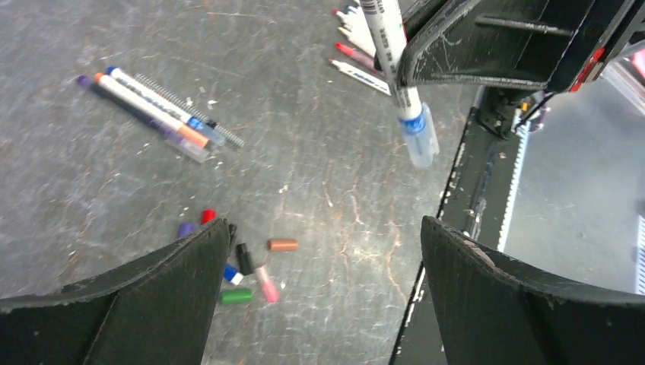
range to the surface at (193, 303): 11 cm
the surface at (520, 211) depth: 54 cm
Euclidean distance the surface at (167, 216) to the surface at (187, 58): 18 cm
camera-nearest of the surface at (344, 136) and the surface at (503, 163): the surface at (344, 136)
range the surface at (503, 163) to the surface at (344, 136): 29 cm
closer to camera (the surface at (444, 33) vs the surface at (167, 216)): the surface at (444, 33)
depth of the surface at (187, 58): 37 cm
